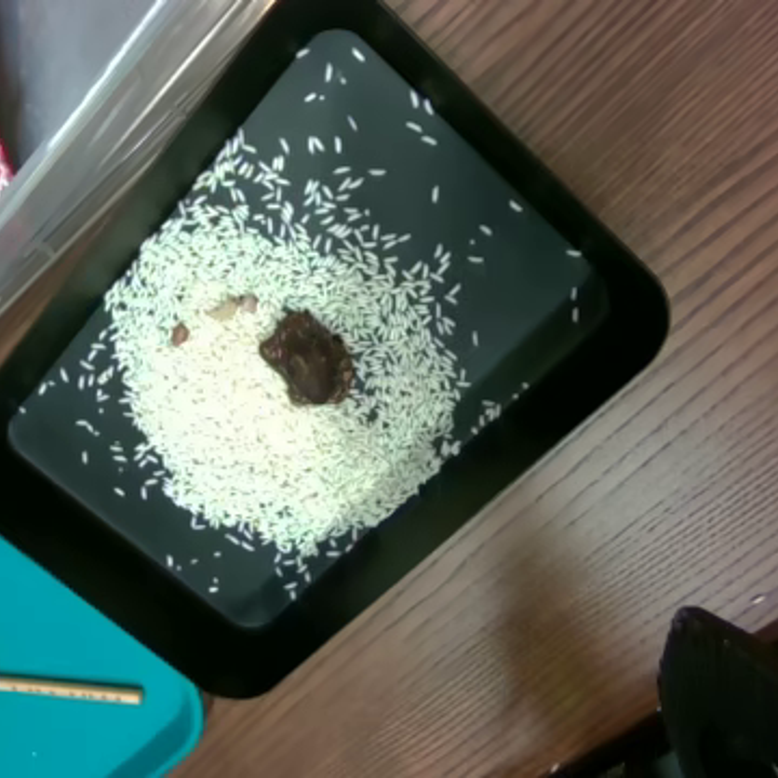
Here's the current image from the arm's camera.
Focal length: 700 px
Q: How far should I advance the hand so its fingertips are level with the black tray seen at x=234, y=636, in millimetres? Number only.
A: 206
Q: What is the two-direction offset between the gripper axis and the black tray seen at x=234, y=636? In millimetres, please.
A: 47 to the left, 199 down
